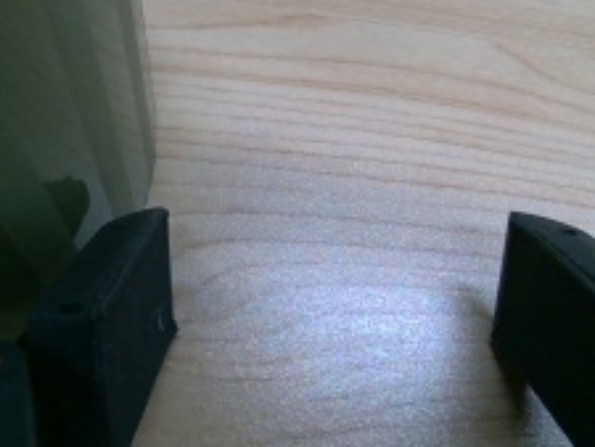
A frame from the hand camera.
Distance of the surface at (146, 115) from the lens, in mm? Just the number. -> 98
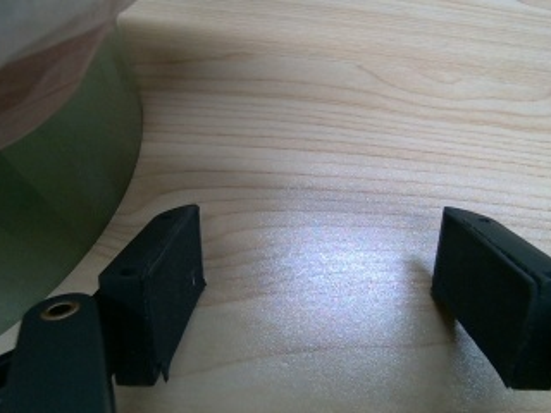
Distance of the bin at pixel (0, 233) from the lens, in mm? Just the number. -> 85
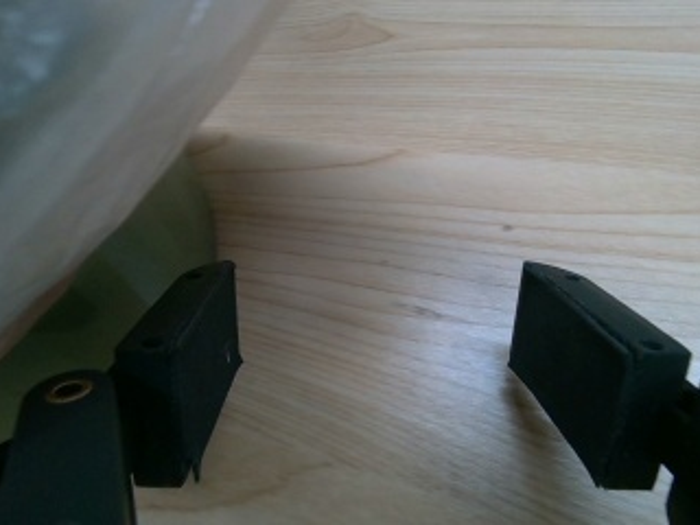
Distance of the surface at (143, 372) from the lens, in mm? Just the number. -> 66
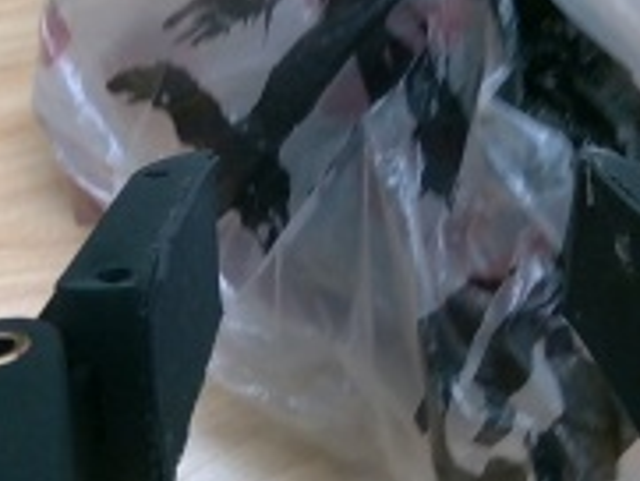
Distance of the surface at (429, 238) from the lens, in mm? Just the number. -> 154
